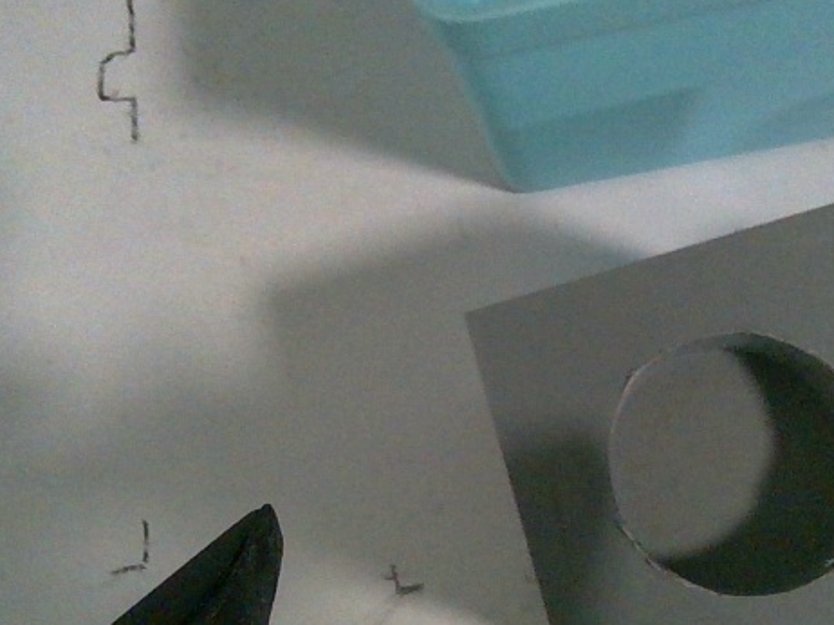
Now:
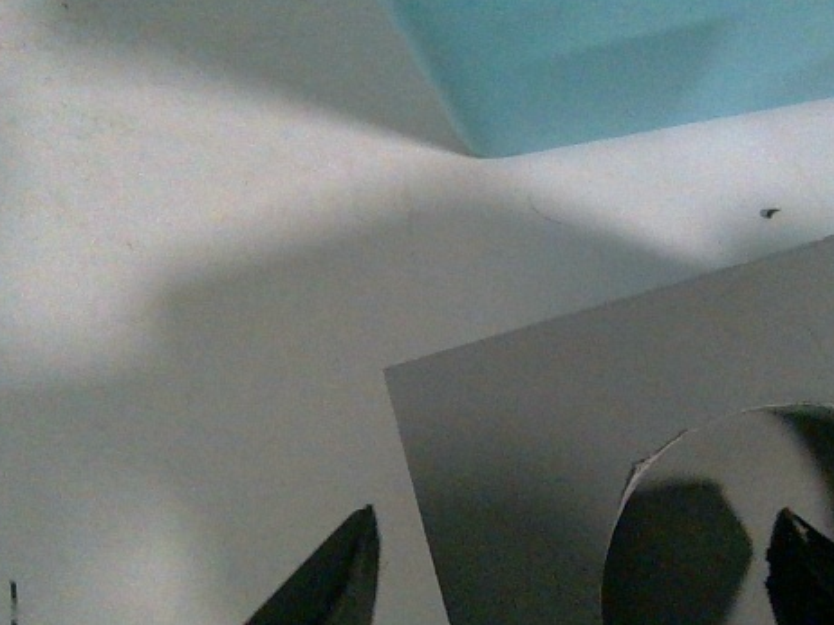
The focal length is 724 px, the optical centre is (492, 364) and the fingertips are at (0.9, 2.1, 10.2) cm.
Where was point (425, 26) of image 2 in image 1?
[488, 97]
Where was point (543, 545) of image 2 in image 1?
[569, 431]
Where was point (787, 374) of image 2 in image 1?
[727, 314]
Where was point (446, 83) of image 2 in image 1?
[498, 139]
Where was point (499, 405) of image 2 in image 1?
[538, 339]
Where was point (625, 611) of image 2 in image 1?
[627, 479]
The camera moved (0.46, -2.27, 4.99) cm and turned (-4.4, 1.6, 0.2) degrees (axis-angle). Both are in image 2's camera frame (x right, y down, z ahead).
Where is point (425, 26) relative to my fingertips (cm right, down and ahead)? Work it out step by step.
Match in image 1: (488, 97)
Lens distortion: small
Corrected for the turn = (488, 97) rotated by (4.4, -1.6, -0.2) degrees = (466, 32)
Parallax in x = 466 − 425 = 41 px
Pixels from centre = 466 − 492 = -26 px
Depth = (focal length × move right − pixels from centre × move ahead) / parallax = (724 × 0.46 − (-26) × 4.99) / 41 = (333.04 − (-129.74)) / 41 = 462.78 / 41 = 11.3 cm
Right of the camera = (x − centre x) × depth / focal length = (425 − 492) × 11.3 / 724 = -1.0 cm
Down from the camera = (y − centre y) × depth / focal length = (26 − 364) × 11.3 / 724 = -5.3 cm
From the fingertips = (right, down, depth) − fingertips = (-1.0, -5.3, 11.3) − (0.9, 2.1, 10.2) = (-1.9, -7.4, 1.1) cm
Would the fingertips close on that exact spot? no
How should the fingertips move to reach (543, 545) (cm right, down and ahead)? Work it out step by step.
Match in image 1: (569, 431)
Lens distortion: small
Corrected for the turn = (569, 431) rotated by (4.4, -1.6, -0.2) degrees = (548, 375)
Parallax in y = 375 − 545 = -170 px
Pixels from centre = 375 − 364 = 11 px
Depth = (focal length × move down − pixels from centre × move ahead) / parallax = (724 × (-2.27) − 11 × 4.99) / (-170) = (-1643.48 − 54.89) / (-170) = -1698.37 / (-170) = 10.0 cm
Right of the camera = (x − centre x) × depth / focal length = (543 − 492) × 10.0 / 724 = 0.7 cm
Down from the camera = (y − centre y) × depth / focal length = (545 − 364) × 10.0 / 724 = 2.5 cm
From the fingertips = (right, down, depth) − fingertips = (0.7, 2.5, 10.0) − (0.9, 2.1, 10.2) = (-0.2, 0.4, -0.2) cm
Would the fingertips close on that exact spot? yes
